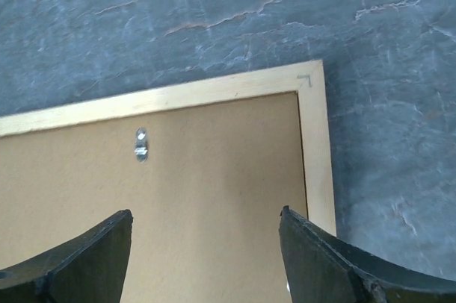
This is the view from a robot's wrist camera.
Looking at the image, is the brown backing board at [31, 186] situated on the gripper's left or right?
left
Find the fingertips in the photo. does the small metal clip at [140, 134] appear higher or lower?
higher
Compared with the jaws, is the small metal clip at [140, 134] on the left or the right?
left
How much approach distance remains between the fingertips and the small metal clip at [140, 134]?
3.7 inches
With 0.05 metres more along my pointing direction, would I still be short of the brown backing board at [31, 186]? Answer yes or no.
yes
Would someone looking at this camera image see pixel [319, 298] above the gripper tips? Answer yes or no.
no
